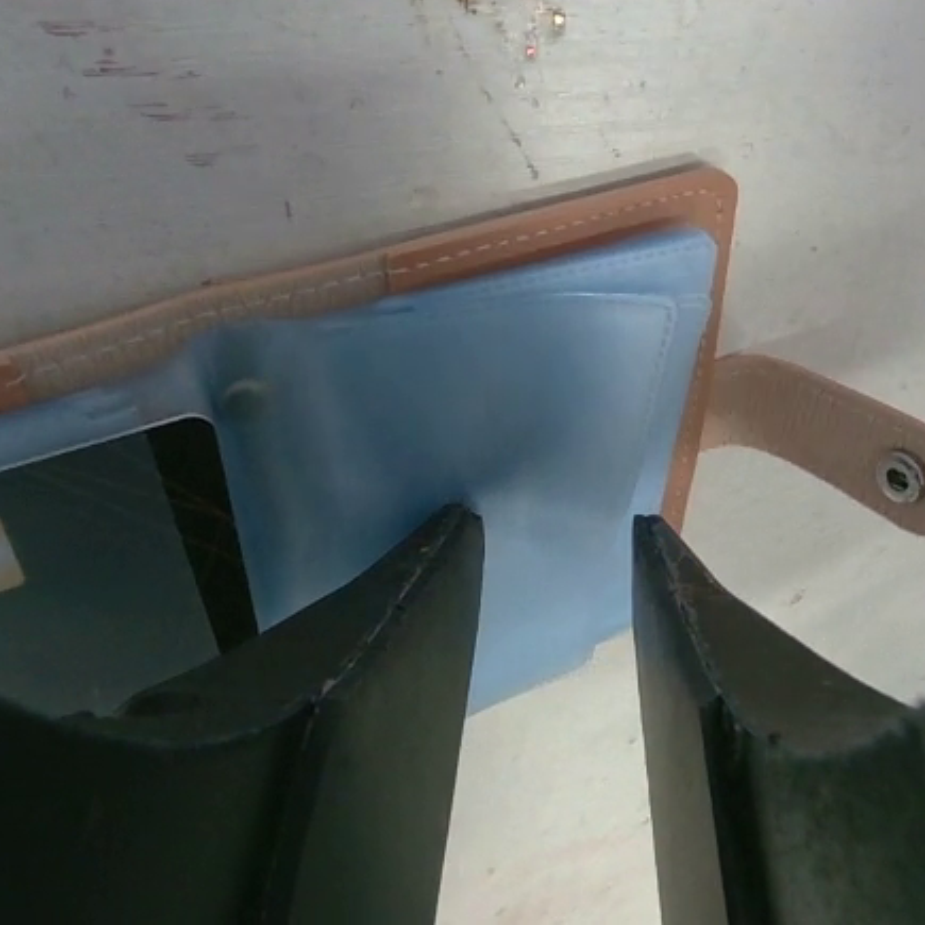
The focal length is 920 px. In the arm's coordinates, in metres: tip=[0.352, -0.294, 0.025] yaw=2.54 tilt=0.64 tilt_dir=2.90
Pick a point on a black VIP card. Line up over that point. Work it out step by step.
Black VIP card: pixel (39, 585)
Spot straight below the gripper: (519, 496)
Gap right in the picture ≈ -0.068 m
Gap up in the picture ≈ 0.026 m, ignoring height (the point only appears below the landing spot because of the viewpoint)
Picture right, in the arm's axes = (cos(yaw), sin(yaw)) = (cos(2.54), sin(2.54)) = (-0.824, 0.566)
Picture up, in the arm's axes = (-sin(yaw), cos(yaw)) = (-0.566, -0.824)
Move = gap right × picture right + gap up × picture up = -0.068 × (-0.824, 0.566) + 0.026 × (-0.566, -0.824) = (0.041, -0.060) m
Goal = tip + move = (0.352, -0.294) + (0.041, -0.060) = (0.393, -0.354) m
Length of the move = √(0.041² + (-0.060)²) = 0.073 m
Lined up to begin with (within 0.02 m)? 0.073 ≥ 0.02, so no
